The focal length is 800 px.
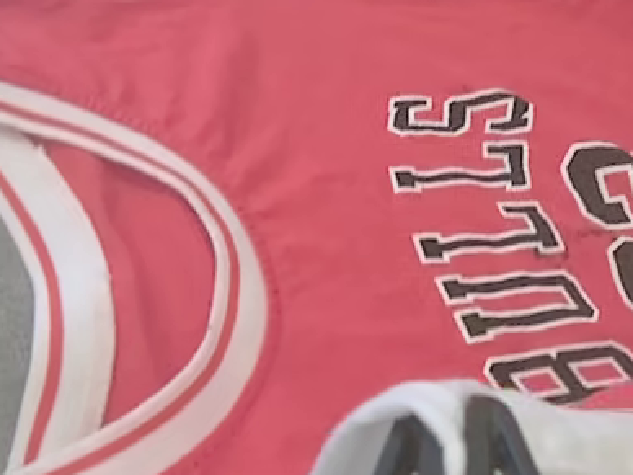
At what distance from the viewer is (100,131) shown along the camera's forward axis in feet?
0.950

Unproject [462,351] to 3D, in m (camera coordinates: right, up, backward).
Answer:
(0.050, -0.039, -0.267)

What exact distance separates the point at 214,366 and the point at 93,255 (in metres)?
0.053

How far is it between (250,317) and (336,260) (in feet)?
0.131

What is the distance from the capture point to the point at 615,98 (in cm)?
36.8

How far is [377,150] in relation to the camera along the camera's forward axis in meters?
0.314

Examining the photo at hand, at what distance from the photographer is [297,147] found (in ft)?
1.003

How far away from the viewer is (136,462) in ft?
0.733

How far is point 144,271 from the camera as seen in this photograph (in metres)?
0.263

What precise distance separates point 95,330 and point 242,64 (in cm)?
12.8

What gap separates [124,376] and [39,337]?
26 mm

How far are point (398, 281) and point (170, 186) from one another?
0.268 ft

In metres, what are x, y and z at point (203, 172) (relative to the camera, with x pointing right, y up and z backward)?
(-0.037, 0.021, -0.289)

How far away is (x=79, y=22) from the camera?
0.322 metres

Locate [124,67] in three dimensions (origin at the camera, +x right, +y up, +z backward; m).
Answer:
(-0.067, 0.059, -0.312)

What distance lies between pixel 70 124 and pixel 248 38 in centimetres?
8.4

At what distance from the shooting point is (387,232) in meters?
0.290

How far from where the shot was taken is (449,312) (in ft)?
0.904
